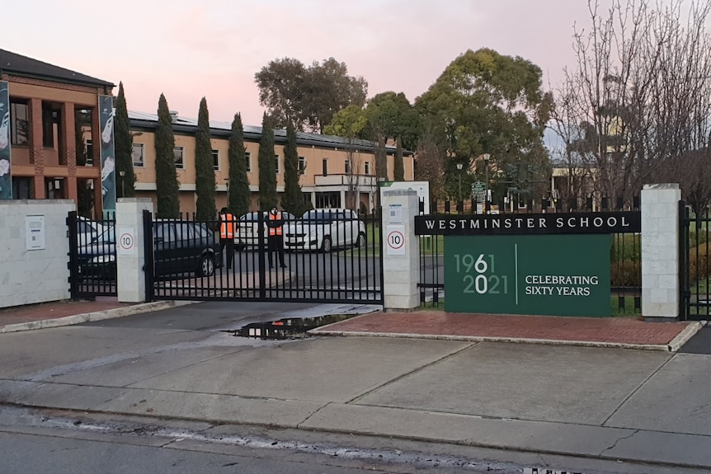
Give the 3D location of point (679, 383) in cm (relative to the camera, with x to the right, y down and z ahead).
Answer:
(344, 156, 810)

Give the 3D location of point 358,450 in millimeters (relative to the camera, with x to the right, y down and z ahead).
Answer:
(25, 1834, 6551)

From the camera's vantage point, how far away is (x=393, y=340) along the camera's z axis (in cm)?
1116

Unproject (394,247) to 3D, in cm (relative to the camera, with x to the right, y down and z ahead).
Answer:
(67, 18, 1313)

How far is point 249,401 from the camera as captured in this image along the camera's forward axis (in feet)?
26.6

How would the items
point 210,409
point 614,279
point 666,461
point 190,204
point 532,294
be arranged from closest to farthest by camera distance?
point 666,461
point 210,409
point 532,294
point 614,279
point 190,204

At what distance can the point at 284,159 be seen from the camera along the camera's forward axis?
57.1 m

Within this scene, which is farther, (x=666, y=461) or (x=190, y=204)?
(x=190, y=204)

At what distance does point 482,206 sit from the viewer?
27.0 metres

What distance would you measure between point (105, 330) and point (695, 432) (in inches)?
377

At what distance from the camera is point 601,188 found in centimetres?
1773

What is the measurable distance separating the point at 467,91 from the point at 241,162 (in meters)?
19.5

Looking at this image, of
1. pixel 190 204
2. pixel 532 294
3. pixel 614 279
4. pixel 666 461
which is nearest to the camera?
pixel 666 461

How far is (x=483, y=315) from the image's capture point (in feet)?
41.4

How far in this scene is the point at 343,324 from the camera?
12453 mm

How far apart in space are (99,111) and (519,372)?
37.0m

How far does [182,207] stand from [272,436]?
153 feet

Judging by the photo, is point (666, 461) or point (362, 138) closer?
point (666, 461)

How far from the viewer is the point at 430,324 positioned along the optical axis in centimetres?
1205

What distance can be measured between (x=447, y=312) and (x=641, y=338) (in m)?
3.54

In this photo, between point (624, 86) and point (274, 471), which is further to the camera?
point (624, 86)

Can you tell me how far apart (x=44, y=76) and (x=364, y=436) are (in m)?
36.1

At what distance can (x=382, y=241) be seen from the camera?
13383 millimetres
